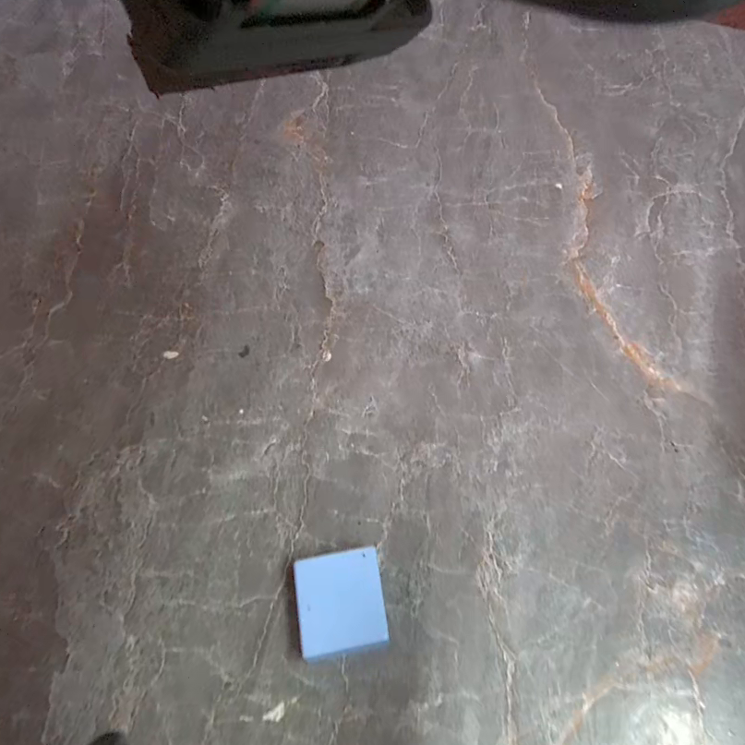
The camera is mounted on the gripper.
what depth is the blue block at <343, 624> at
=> ~8.1 in
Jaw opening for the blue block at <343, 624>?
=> ~1.1 in
